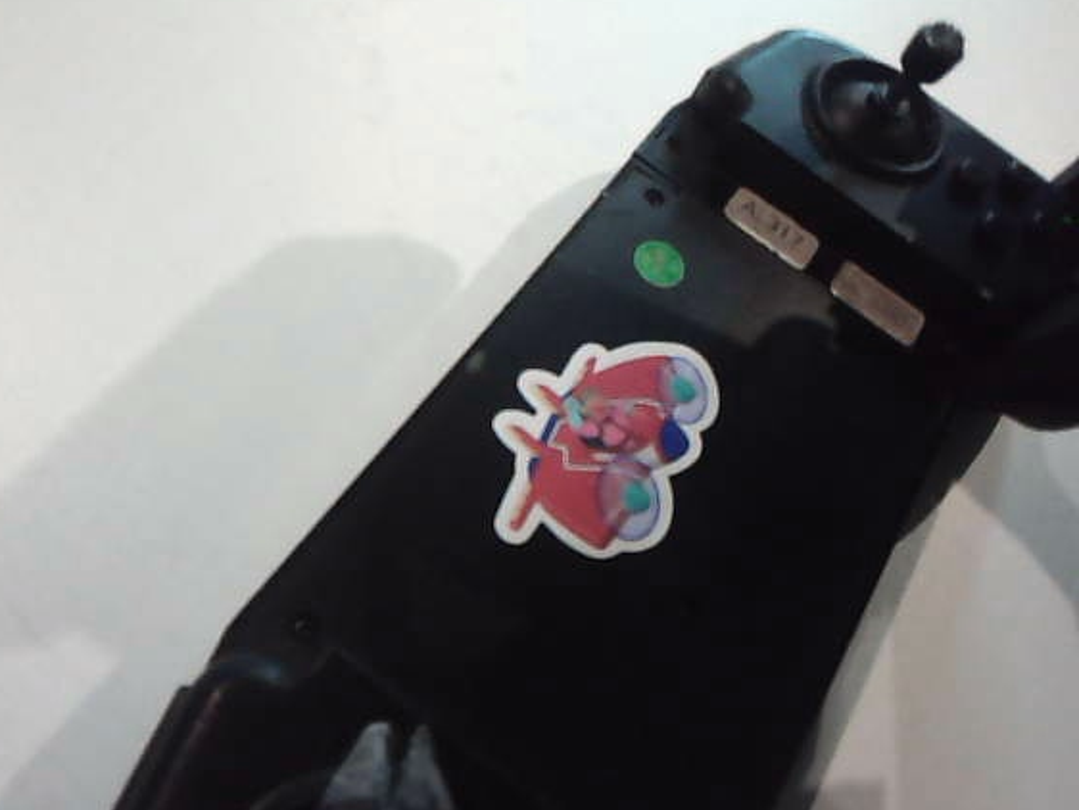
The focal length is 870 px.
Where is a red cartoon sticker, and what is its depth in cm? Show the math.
Position in the image: (603, 448)
Endpoints: (509, 450), (699, 450)
Size in the image = 699 − 509 = 190 px
Real size ≈ 3.3 cm
Distance = focal length × real size / size in the image = 870 × 3.3 / 190 = 15.1 cm
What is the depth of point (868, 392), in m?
0.158
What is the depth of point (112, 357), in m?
0.154
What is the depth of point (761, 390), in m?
0.152
